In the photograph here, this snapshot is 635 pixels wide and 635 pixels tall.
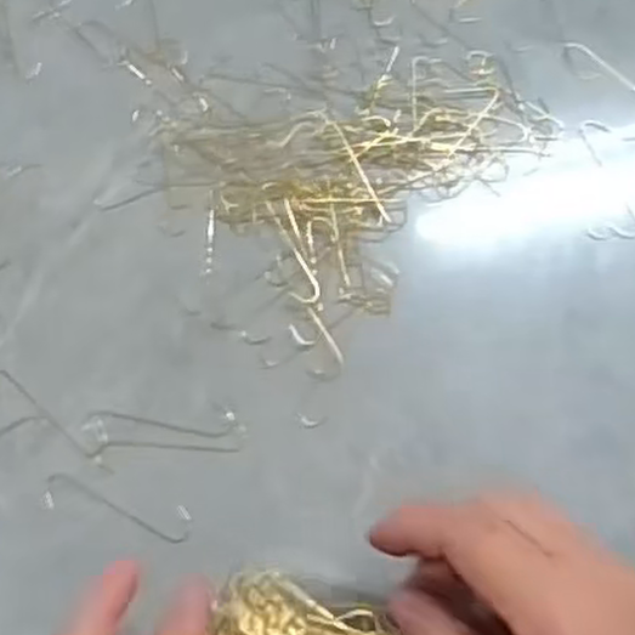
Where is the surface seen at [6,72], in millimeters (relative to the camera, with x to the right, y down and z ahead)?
(-168, -132, 450)

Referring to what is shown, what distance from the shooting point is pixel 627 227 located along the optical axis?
0.428m

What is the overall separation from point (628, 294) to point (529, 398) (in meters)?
0.069

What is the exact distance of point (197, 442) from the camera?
0.383 m

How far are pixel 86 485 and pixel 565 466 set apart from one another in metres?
0.193

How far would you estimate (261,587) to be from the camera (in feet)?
1.133

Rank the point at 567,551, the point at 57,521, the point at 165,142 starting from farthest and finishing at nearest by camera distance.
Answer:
the point at 165,142 > the point at 57,521 > the point at 567,551

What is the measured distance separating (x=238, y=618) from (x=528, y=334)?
16.9cm

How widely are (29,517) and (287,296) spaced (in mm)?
144

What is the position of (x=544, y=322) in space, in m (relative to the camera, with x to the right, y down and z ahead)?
(0.095, 0.000, 0.407)

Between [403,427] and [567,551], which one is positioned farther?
[403,427]

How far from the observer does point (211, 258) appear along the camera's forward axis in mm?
413

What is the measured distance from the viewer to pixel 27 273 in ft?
1.331

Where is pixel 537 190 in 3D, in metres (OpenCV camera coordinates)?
(0.102, -0.062, 0.434)

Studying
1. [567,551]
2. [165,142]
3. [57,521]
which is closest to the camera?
[567,551]

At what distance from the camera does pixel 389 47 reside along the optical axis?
465 millimetres

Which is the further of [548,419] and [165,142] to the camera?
[165,142]

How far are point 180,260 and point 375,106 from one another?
5.03 inches

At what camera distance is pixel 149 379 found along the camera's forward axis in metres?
0.391

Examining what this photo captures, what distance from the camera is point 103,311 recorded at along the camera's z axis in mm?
401

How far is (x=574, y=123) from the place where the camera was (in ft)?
1.480

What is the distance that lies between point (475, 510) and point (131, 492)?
0.138 metres
